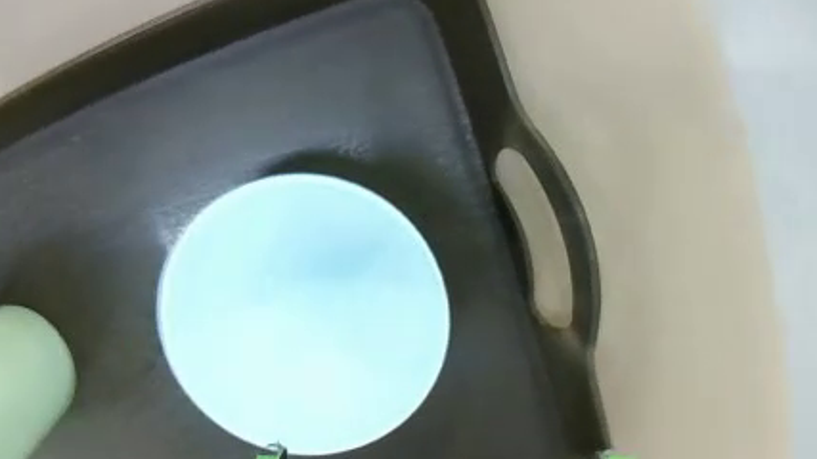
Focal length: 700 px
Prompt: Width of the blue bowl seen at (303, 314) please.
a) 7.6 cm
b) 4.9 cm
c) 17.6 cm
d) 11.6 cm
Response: d) 11.6 cm

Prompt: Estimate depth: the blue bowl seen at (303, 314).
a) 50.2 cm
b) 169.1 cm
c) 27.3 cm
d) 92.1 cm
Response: c) 27.3 cm

